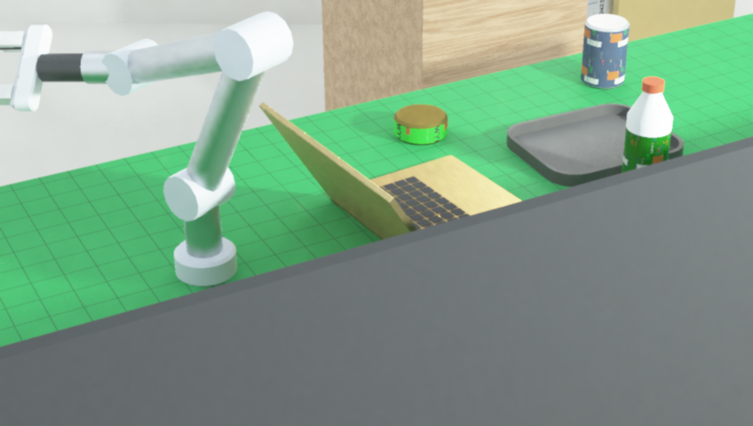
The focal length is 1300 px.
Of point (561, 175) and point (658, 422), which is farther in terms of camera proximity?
point (561, 175)

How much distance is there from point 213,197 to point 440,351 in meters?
0.373

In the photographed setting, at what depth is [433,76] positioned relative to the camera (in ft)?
10.105

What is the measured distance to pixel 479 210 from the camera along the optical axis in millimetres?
1826

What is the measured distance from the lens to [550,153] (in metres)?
1.996

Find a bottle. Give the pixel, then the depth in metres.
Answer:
(647, 128), 1.808 metres

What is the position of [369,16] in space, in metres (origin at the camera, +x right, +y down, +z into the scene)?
(-0.017, -0.488, 3.238)

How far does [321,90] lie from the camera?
4.049 meters

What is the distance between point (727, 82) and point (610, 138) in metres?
0.323

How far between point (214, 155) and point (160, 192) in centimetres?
35.1

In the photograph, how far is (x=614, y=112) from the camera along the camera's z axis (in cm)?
211.2

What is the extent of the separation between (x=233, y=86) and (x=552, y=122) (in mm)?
725

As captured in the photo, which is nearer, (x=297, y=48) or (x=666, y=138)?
(x=666, y=138)

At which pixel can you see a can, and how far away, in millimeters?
[605, 51], 2172 millimeters

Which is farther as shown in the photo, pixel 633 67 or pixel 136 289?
pixel 633 67

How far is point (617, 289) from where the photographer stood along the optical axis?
1.546 metres

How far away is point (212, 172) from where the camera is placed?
1.601 m

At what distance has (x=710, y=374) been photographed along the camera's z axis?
1706mm

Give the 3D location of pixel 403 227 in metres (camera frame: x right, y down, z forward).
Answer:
(0.033, 0.018, 1.567)
